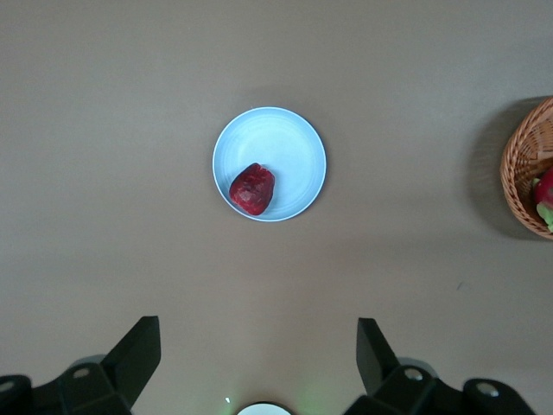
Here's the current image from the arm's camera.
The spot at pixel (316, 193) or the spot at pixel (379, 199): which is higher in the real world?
spot at pixel (316, 193)

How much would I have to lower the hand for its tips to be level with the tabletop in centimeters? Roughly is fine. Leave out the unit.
46

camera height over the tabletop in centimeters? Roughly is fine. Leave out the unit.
61

